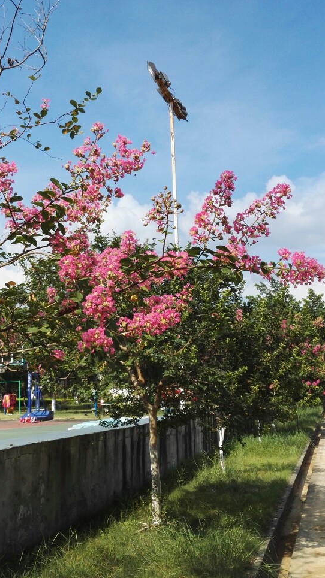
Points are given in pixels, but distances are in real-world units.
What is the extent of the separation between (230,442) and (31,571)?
9887 mm

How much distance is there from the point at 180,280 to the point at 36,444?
2.45 meters

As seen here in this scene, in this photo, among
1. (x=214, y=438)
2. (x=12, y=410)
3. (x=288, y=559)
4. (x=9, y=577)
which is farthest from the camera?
(x=12, y=410)

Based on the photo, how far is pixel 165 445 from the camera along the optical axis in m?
11.4

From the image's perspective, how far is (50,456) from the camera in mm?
7039

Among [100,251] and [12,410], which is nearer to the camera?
[100,251]

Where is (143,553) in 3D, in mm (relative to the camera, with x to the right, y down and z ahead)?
(-198, 2672, 6109)

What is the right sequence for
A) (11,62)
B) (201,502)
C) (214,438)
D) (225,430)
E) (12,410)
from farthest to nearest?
(12,410) → (214,438) → (225,430) → (201,502) → (11,62)

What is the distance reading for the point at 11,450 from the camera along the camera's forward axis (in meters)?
6.21

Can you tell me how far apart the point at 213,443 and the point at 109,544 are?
306 cm

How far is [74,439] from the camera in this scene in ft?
25.3

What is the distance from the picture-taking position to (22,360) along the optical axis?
3.99 metres

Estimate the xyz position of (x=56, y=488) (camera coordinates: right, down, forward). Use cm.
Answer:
(-126, 237, 714)

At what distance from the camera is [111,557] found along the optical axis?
20.1ft

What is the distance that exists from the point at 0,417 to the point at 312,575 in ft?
93.0

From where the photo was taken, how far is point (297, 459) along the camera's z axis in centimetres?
1364

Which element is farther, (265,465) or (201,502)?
(265,465)

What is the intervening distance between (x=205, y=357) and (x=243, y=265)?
3431 millimetres

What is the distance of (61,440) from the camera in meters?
7.35

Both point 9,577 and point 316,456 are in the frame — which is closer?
point 9,577

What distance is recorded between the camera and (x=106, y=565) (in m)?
5.85

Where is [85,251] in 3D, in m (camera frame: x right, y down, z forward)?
(-0.47, -0.23, 3.64)

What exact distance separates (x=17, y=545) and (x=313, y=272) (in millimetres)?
4164
